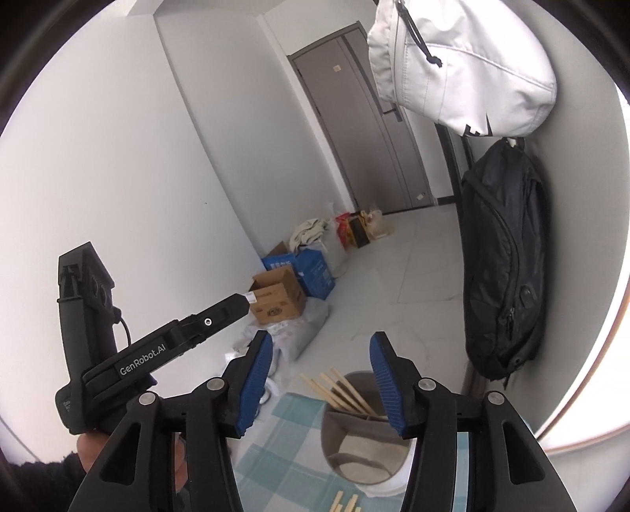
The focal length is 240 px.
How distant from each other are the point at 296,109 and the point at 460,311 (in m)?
2.20

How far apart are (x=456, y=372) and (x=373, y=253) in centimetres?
119.3

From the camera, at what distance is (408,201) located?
2310 mm

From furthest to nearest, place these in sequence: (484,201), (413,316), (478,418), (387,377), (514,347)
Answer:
1. (413,316)
2. (514,347)
3. (484,201)
4. (387,377)
5. (478,418)

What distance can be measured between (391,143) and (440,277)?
147.1 centimetres

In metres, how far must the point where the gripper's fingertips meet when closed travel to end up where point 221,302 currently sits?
0.09

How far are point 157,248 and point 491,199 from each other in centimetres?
117.8

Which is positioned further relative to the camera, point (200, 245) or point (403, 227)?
point (403, 227)

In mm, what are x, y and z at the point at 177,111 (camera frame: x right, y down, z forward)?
(-808, -899, 944)

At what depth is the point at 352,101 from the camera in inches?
74.67

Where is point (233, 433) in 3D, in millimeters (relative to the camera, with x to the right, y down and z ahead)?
(-30, 53, 64)

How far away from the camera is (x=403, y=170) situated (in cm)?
213.6

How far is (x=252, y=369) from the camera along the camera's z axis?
0.297ft

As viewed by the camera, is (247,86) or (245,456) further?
(247,86)

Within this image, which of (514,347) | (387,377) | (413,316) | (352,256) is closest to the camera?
(387,377)

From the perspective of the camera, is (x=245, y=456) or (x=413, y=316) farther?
(x=413, y=316)

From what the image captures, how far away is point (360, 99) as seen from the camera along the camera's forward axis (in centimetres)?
185.2

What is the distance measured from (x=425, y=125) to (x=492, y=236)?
6.831 ft

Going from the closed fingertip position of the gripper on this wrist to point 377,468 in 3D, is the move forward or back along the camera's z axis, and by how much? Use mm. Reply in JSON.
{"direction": "forward", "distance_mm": 68}

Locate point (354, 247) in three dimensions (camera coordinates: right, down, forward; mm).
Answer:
(269, -217, 2016)

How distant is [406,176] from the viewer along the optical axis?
2159 millimetres

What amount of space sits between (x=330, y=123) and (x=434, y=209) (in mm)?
1343

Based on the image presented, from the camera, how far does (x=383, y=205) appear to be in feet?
8.05

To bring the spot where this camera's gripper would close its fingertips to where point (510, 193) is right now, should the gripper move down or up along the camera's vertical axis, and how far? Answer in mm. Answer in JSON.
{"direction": "up", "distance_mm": 149}

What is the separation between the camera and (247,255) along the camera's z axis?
137.0 centimetres

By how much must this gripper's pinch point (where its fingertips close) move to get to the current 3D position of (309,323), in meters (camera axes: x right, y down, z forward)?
(-0.069, 0.224, 1.106)

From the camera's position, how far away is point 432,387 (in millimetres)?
74
